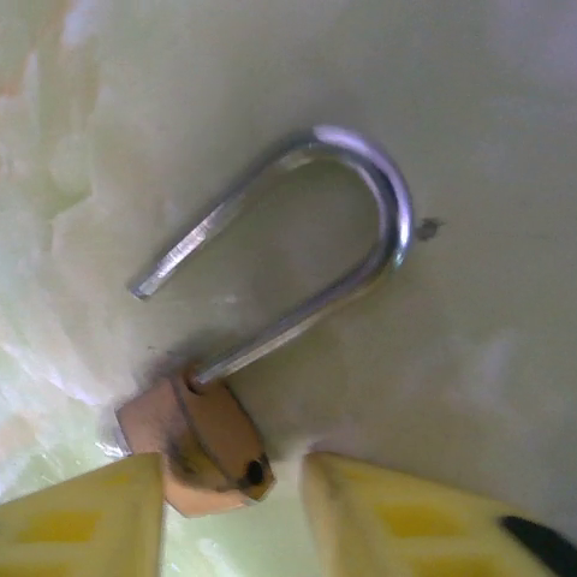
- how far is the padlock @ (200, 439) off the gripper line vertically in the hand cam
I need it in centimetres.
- 0.7 cm up.
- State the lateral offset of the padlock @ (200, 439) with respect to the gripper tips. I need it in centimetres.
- 0.8 cm left.
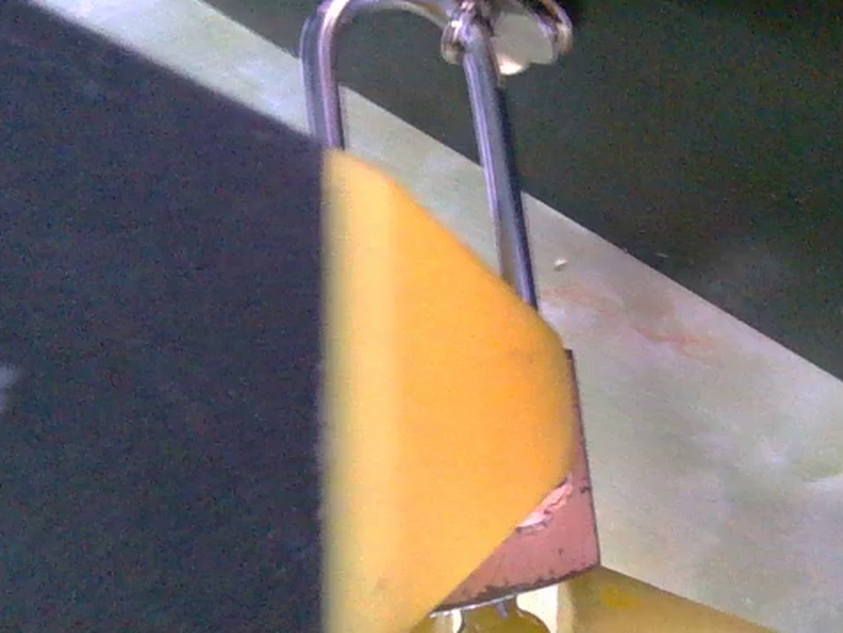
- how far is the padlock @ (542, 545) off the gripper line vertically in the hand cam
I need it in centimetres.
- 1.9 cm up.
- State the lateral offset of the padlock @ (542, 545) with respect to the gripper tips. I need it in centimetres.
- 0.4 cm right.
